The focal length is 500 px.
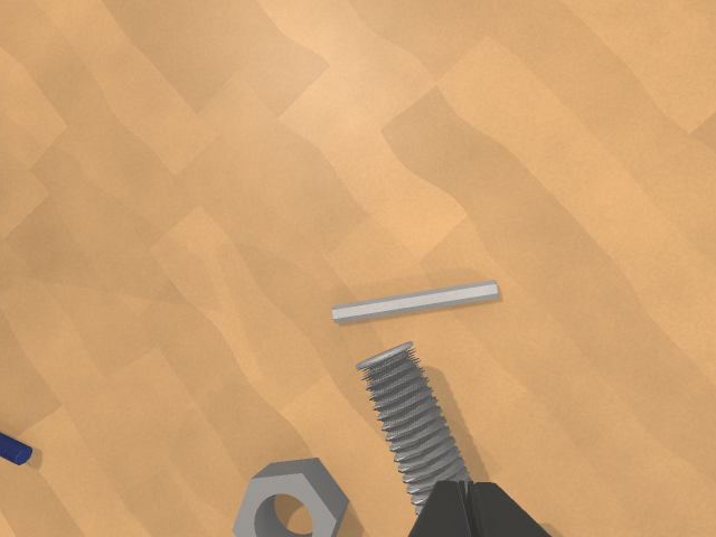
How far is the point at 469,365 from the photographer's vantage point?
137 millimetres

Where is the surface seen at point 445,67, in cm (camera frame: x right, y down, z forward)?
(2.5, -5.8, 14.3)

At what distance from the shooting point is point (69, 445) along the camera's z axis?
0.539ft

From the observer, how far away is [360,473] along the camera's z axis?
0.142m

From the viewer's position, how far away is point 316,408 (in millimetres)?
146

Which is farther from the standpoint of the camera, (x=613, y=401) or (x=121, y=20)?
(x=121, y=20)

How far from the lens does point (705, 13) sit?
0.128 m

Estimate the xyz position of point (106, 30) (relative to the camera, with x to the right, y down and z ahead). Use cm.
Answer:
(-8.4, -8.0, 17.1)

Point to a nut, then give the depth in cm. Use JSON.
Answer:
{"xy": [297, 483], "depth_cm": 13.2}

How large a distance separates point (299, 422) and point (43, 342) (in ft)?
0.302

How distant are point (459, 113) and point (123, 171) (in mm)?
109

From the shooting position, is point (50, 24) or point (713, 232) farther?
point (50, 24)

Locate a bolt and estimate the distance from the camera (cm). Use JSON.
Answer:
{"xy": [413, 423], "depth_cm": 11.5}

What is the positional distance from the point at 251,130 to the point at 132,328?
73mm

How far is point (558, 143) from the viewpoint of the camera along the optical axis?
13.5cm

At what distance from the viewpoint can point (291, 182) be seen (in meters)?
0.152

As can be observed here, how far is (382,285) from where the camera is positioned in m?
0.144

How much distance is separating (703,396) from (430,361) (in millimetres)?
69
